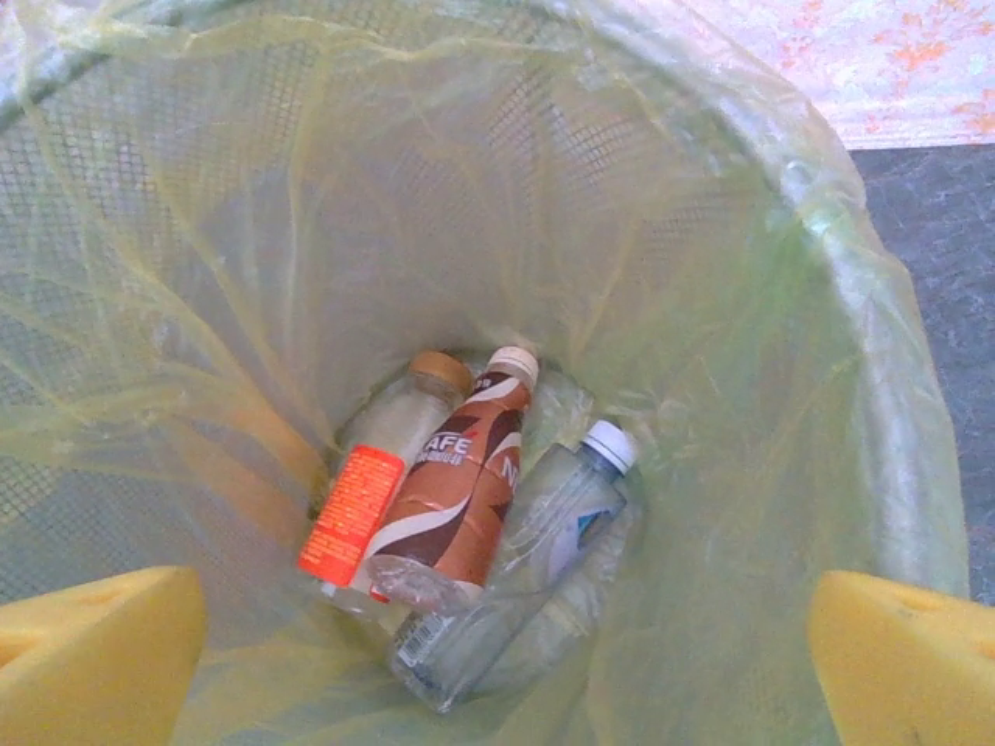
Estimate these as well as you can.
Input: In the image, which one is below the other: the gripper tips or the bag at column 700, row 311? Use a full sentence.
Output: The gripper tips appear below the bag at column 700, row 311 in the image.
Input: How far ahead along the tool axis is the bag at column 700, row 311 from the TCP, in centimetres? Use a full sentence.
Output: In the gripper's forward direction, the gap from the tips to the bag at column 700, row 311 measures 9.0 centimetres.
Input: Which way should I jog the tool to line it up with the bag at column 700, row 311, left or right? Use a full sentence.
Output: From the hand's current position, the bag at column 700, row 311 is to the right.
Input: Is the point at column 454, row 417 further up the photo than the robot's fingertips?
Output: Yes.
